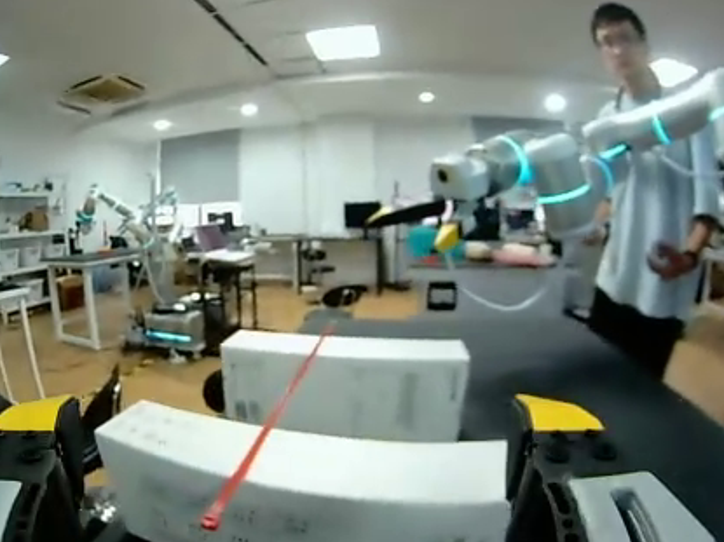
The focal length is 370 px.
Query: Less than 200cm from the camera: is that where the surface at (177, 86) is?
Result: No.
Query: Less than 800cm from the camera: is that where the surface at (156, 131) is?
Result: Yes.
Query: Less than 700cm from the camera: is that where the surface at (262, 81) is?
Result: Yes.
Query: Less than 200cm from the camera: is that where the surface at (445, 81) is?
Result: No.
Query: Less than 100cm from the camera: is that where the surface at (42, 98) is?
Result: No.
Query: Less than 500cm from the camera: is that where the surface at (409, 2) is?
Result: Yes.
